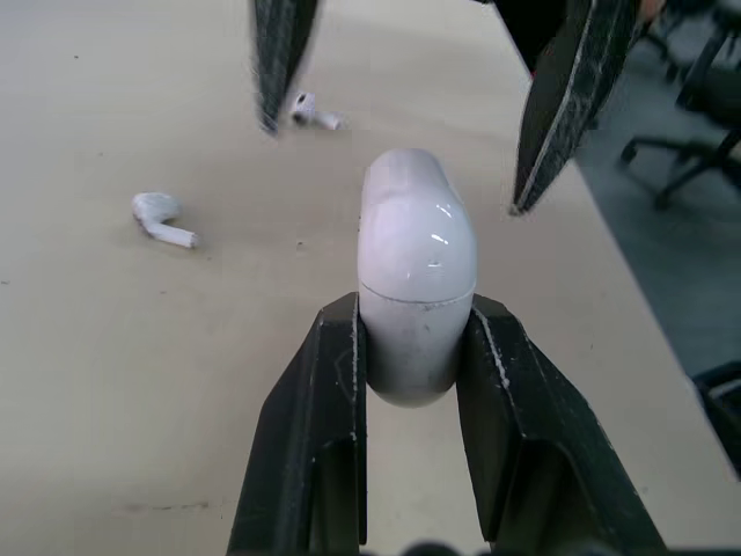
(1) Determine the physical width of the white earbud case.
Solution: 0.020 metres
(2) Longest visible extent of the white earbud case?
Solution: 0.049 metres
